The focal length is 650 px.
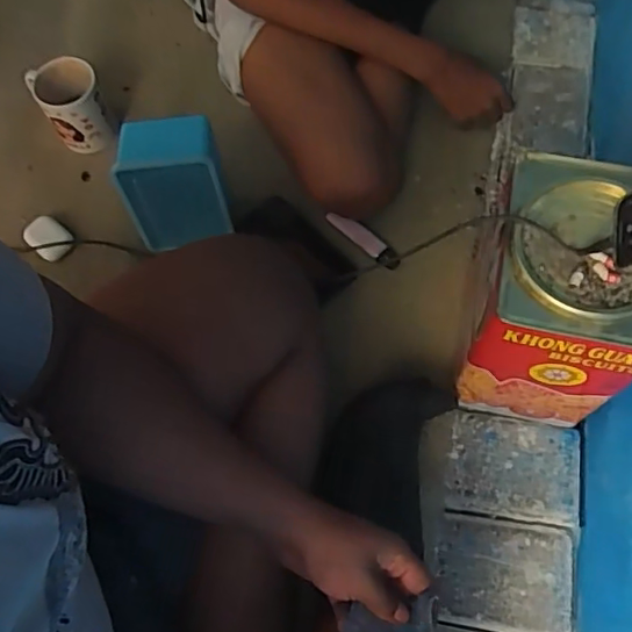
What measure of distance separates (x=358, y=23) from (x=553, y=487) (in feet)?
1.91

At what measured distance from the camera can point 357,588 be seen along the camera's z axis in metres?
0.51

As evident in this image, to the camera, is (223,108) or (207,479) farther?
(223,108)

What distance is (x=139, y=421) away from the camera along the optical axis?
0.50 meters

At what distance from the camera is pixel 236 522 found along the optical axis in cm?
51.6

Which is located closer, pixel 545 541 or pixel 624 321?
pixel 624 321

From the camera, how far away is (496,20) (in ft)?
3.22

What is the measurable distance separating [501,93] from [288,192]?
30.9cm

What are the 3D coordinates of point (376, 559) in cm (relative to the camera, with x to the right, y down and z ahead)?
(4.8, 19.2, 51.5)

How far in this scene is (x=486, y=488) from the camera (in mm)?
690

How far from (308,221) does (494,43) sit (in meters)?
0.44

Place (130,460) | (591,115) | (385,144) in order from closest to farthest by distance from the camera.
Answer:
1. (130,460)
2. (385,144)
3. (591,115)

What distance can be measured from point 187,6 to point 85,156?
0.28 meters

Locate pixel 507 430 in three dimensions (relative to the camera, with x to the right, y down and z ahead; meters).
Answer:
(0.209, 0.125, 0.715)

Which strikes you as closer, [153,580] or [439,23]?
[153,580]

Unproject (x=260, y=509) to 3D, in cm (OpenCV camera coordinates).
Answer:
(-4.3, 15.0, 50.8)

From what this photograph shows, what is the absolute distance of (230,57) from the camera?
0.84 metres

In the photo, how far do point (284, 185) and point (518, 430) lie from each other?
1.351ft

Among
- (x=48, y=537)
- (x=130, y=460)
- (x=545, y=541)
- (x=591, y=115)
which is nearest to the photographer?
(x=48, y=537)

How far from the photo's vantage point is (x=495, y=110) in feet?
2.85

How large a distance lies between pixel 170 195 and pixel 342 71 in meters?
0.27

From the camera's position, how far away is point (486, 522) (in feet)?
2.23

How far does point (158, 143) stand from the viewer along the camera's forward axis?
2.331ft
